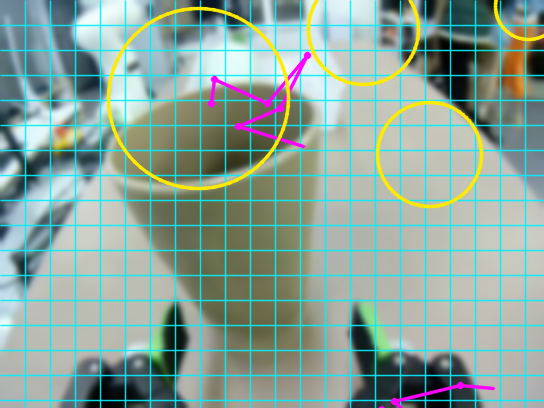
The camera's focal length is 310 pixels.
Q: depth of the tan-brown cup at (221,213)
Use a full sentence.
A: In camera coordinates, the tan-brown cup at (221,213) has a depth of 9.1 centimeters.
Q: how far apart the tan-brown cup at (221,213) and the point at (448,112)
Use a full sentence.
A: The segment joining the tan-brown cup at (221,213) and the point at (448,112) has a length of 50.1 centimeters.
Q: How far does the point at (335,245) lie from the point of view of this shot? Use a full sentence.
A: Seen from the camera, the point at (335,245) lies at a depth of 26.8 centimeters.
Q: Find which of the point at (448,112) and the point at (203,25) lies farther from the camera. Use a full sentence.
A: Out of the point at (448,112) and the point at (203,25), the one further from the camera is the point at (203,25).
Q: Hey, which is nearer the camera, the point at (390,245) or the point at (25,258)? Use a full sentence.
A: Of the point at (390,245) and the point at (25,258), the shallower in depth is the point at (390,245).
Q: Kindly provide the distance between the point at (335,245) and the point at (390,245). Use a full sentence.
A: Taking depth into account, the point at (335,245) and the point at (390,245) are 5.0 centimeters apart.
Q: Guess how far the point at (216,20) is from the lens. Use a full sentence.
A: The distance from the camera to the point at (216,20) is 333.4 centimeters.
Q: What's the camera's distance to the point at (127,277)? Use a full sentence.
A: The point at (127,277) lies at roughly 26.5 centimeters from the camera.
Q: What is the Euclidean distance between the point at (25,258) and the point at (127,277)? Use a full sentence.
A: From the point at (25,258) to the point at (127,277) it is 37.5 centimeters.
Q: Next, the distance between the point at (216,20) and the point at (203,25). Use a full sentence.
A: A string stretched from the point at (216,20) to the point at (203,25) would measure 17.7 centimeters.
